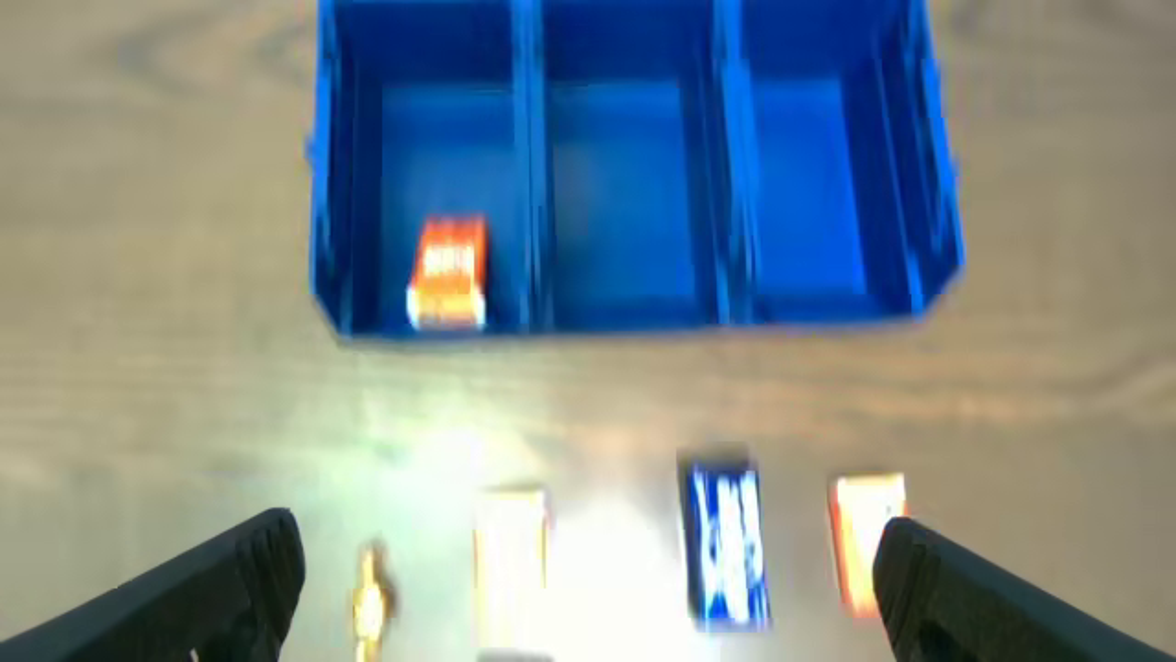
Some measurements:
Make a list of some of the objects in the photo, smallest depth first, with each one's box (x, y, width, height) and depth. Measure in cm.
1. orange and white box: [406, 215, 81, 114]; 28.0 cm
2. dark blue box: [680, 460, 90, 171]; 29.7 cm
3. small gold object: [353, 542, 42, 120]; 30.4 cm
4. orange and white box: [829, 473, 79, 145]; 32.4 cm
5. blue plastic bin: [311, 0, 652, 337]; 34.1 cm

